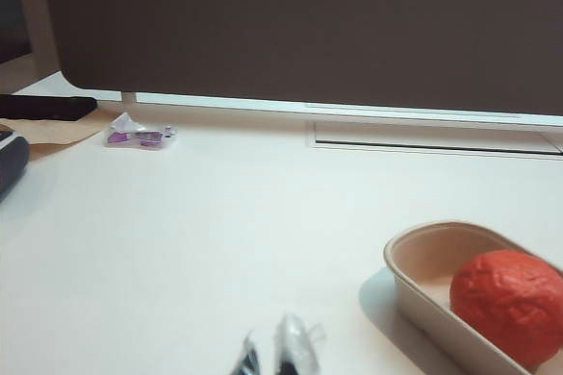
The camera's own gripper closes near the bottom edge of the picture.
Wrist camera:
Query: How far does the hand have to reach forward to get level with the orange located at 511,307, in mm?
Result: That'd be 131 mm.
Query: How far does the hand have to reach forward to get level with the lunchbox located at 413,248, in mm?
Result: That'd be 223 mm.
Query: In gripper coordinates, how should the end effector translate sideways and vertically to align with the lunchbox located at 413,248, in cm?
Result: Go 9.1 cm to the right and 13.1 cm down.
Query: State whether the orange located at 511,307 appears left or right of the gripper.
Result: Looks like right.
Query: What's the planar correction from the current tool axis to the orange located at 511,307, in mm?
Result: The sideways and vertical offset from the gripper's axis to the orange located at 511,307 is 128 mm to the right and 106 mm down.
